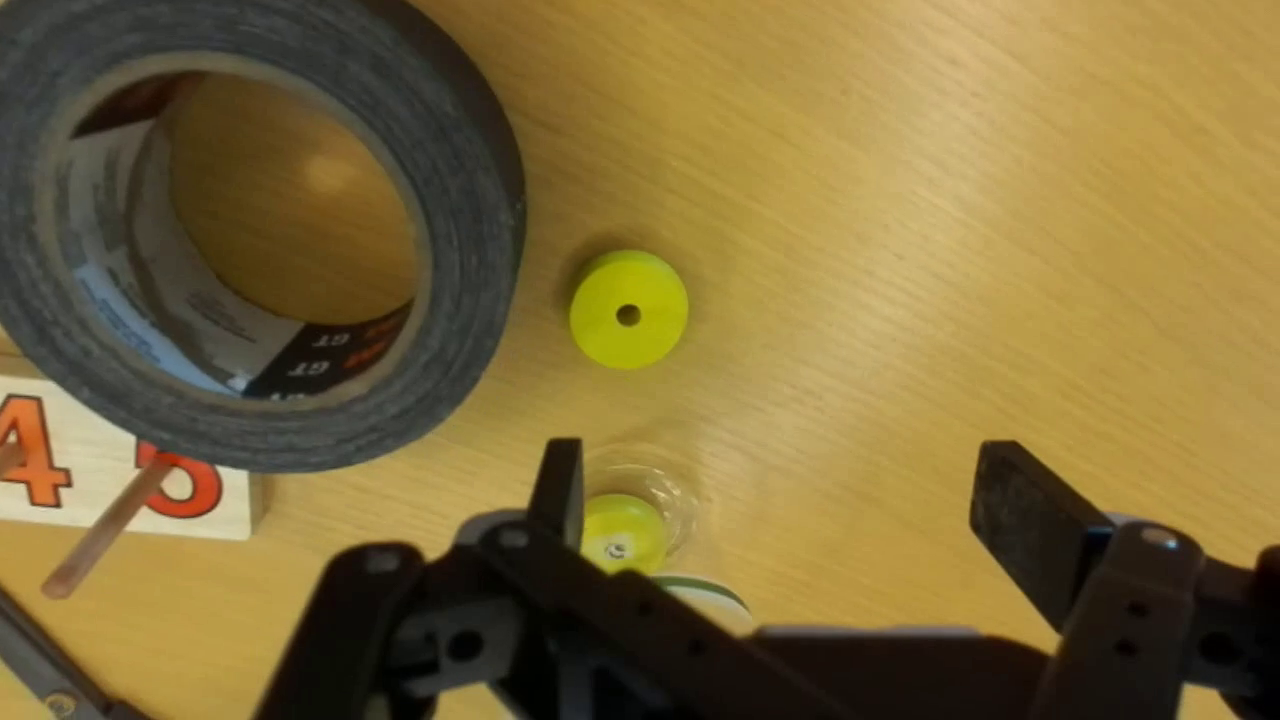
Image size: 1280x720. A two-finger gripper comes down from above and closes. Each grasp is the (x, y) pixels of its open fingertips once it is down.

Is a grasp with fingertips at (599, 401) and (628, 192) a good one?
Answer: Yes

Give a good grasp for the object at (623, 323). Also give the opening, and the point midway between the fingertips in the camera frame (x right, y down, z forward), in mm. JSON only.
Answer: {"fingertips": [[619, 413], [634, 179]], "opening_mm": 77, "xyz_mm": [-5, -19, 226]}

